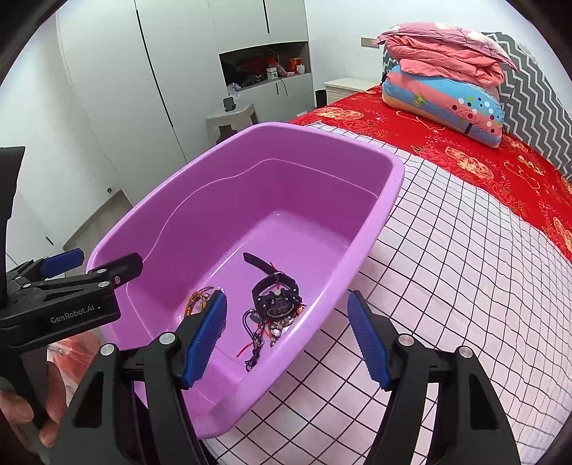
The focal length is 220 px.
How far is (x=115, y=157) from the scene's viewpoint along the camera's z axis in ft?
3.376

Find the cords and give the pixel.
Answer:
(257,340)

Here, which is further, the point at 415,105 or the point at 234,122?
the point at 234,122

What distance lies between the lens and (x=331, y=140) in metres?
0.281

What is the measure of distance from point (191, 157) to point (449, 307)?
5.725 ft

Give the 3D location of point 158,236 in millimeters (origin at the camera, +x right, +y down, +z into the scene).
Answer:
(-179, -11, 269)

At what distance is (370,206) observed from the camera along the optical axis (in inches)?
11.96

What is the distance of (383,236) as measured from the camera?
385 mm

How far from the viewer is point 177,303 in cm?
33.2

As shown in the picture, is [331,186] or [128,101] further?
[128,101]

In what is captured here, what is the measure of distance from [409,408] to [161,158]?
1704 mm

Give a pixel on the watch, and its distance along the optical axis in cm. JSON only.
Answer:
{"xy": [275, 300], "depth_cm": 29.6}

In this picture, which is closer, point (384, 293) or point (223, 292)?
point (384, 293)

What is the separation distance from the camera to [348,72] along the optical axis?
1.553 metres

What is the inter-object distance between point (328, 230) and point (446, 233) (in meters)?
0.264

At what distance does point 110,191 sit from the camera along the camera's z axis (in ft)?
4.982

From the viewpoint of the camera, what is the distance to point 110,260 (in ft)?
0.689

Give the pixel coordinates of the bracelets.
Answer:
(197,300)

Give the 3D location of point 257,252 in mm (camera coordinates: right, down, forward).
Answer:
(-55, 16, 396)

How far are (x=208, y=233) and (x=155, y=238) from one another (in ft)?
0.311
